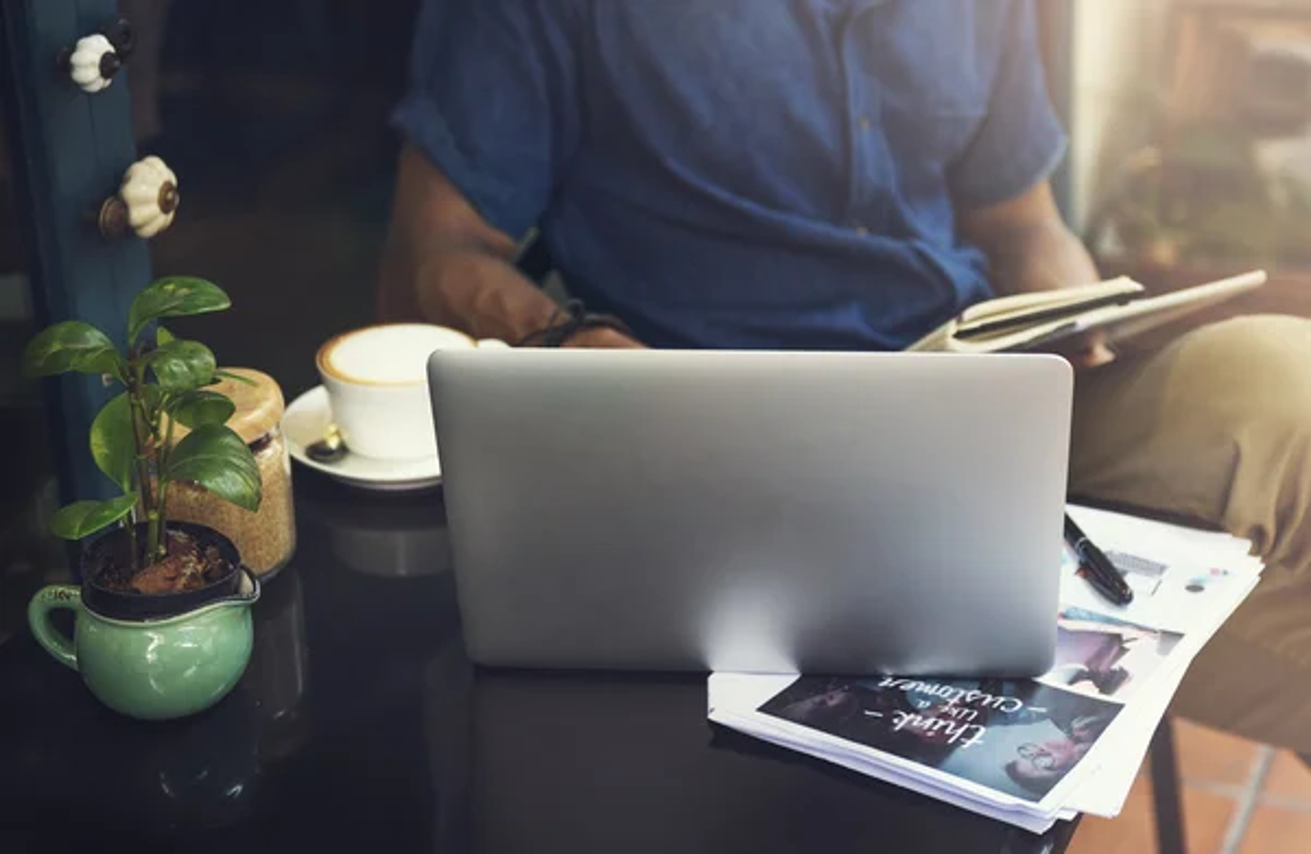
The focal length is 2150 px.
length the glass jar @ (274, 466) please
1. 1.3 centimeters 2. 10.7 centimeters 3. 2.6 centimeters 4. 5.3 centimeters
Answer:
2. 10.7 centimeters
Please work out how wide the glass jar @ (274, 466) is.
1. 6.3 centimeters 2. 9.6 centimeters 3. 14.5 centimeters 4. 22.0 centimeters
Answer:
1. 6.3 centimeters
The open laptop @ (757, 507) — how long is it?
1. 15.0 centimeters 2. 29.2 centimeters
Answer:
2. 29.2 centimeters
